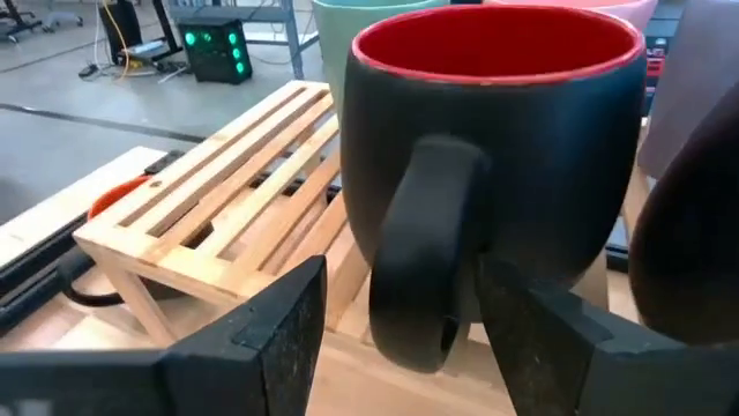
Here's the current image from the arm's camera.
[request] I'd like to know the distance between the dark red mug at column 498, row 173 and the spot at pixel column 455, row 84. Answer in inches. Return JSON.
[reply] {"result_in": 1.1}
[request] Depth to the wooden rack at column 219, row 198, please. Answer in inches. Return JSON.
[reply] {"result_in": 9.5}
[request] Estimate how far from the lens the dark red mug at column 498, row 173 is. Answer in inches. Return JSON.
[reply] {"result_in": 4.1}
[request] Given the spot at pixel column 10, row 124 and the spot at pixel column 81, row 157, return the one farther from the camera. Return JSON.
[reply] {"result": "spot at pixel column 10, row 124"}
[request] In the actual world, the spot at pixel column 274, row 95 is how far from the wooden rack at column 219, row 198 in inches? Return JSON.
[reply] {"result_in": 6.6}
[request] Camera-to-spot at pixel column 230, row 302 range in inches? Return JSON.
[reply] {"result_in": 7.4}
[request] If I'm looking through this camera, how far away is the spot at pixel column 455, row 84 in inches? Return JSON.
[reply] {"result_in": 3.9}
